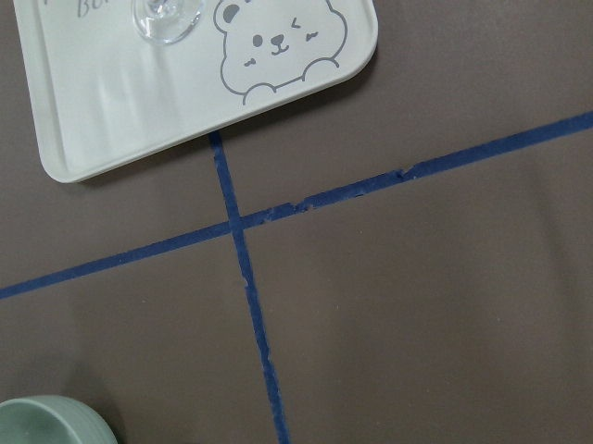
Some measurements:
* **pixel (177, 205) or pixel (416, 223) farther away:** pixel (177, 205)
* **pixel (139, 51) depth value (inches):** 14.4
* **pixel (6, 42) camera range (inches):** 16.6
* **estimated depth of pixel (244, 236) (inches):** 13.0
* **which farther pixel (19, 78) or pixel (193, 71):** pixel (19, 78)
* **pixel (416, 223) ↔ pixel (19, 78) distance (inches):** 15.6
